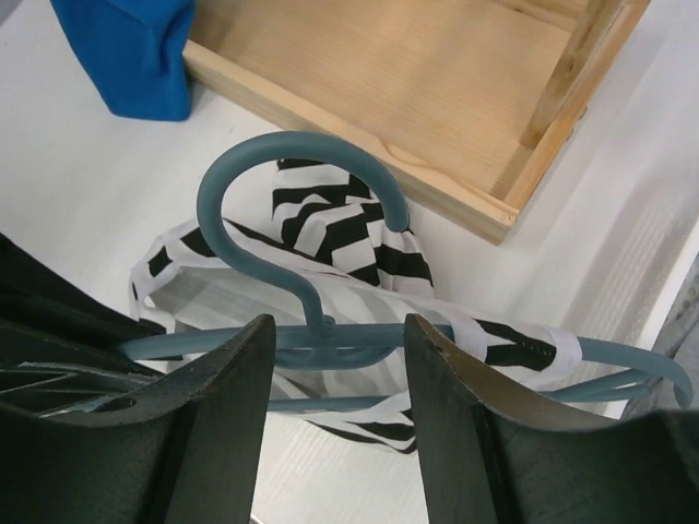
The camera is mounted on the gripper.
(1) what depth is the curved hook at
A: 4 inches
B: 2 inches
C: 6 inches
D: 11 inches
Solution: A: 4 inches
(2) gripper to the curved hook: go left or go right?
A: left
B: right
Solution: A: left
